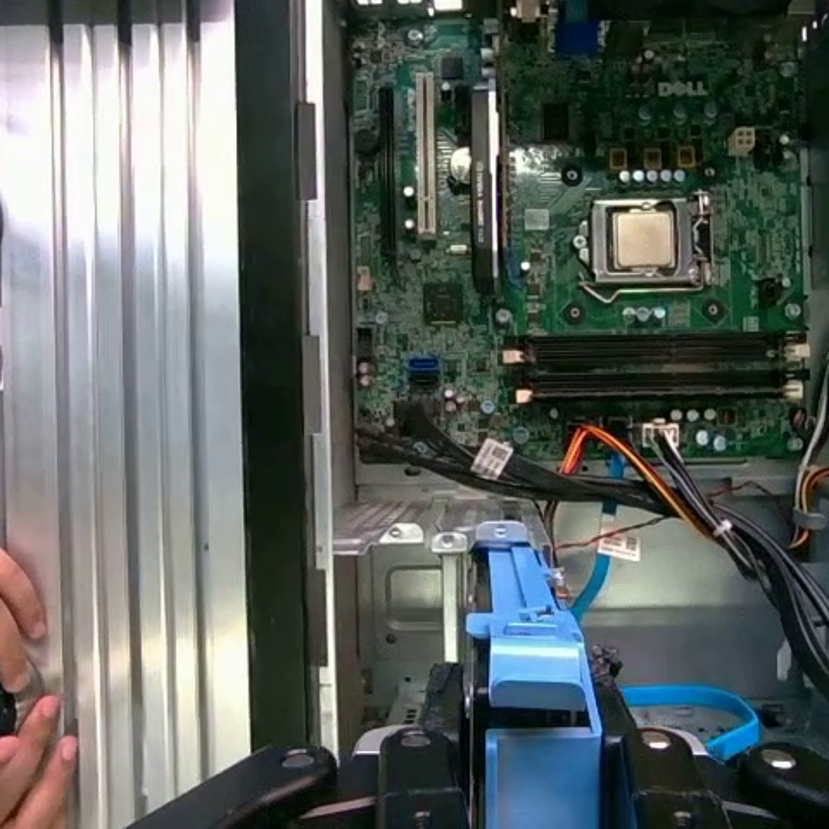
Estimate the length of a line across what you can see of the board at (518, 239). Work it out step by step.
Real size ~ 24.2 cm
Opposite edges: (356, 241), (801, 237)
Size in pixels = sqrt((801 - 356)**2 + (241 - 237)**2) = 445 px
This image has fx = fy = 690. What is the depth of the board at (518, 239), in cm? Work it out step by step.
Depth = focal length * real size / size in pixels = 690 * 24.2 / 445 = 37.5 cm
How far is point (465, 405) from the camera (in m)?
0.37
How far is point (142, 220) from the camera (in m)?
0.39
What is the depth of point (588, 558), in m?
0.39
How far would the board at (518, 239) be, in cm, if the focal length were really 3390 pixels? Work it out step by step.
Depth = focal length * real size / size in pixels = 3390 * 24.2 / 445 = 184.4 cm
